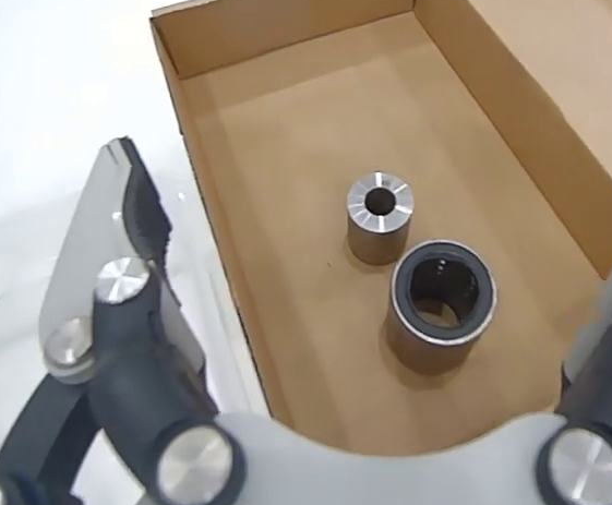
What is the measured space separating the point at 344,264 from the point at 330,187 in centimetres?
5.5

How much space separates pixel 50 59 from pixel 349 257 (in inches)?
11.55

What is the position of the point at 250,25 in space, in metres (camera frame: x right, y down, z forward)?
(-0.047, -0.165, 0.376)

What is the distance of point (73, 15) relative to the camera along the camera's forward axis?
0.45 m

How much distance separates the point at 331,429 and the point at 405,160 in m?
0.17

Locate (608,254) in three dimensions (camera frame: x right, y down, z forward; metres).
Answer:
(0.178, 0.006, 0.296)

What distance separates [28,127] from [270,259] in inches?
8.32

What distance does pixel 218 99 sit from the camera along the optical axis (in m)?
0.39

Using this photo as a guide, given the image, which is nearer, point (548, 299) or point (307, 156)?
point (548, 299)

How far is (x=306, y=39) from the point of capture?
16.06 inches

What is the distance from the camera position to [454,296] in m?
0.28

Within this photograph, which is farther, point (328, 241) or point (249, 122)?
point (249, 122)

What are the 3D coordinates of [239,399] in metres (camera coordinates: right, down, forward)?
(-0.034, 0.075, 0.315)

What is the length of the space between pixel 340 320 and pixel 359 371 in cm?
3.0

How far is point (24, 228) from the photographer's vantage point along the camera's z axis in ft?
0.88

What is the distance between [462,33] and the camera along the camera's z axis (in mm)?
354

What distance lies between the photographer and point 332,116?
0.38 m

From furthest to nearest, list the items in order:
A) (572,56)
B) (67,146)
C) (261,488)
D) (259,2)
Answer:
(67,146), (259,2), (572,56), (261,488)

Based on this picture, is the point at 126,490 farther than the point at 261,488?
Yes

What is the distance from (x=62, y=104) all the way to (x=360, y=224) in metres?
0.26

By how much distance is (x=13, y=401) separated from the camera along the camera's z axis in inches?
13.14

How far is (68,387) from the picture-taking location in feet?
0.32

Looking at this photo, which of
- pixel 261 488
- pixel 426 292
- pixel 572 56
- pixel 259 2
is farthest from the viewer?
pixel 259 2
